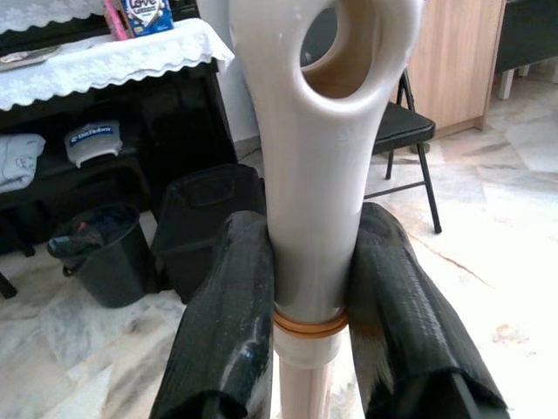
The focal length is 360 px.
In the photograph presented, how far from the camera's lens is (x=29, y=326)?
3.705ft

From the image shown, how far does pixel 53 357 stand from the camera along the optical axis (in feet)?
3.335

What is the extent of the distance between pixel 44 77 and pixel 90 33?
0.291 m

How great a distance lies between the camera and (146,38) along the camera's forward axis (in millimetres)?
1056

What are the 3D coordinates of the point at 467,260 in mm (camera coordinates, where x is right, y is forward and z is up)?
(557, 1060, -158)

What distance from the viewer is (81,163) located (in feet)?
3.432

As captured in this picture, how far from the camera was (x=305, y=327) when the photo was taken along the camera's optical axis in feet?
0.304

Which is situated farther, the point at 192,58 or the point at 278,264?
the point at 192,58

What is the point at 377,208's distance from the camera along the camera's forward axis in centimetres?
9.6

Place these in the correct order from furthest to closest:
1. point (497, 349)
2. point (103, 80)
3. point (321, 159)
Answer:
point (103, 80) → point (497, 349) → point (321, 159)

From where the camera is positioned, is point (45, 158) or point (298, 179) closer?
point (298, 179)

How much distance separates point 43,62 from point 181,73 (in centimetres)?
37.5

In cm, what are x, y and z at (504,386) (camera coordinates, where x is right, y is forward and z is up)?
(49.7, 79.0, -39.9)

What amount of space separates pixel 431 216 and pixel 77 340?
3.942 feet

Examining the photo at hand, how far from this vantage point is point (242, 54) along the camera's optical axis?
0.063 metres

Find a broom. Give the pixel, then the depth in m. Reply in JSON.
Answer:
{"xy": [313, 158], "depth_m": 0.064}

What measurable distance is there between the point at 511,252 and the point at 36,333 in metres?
1.474

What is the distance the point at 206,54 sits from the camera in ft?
3.587
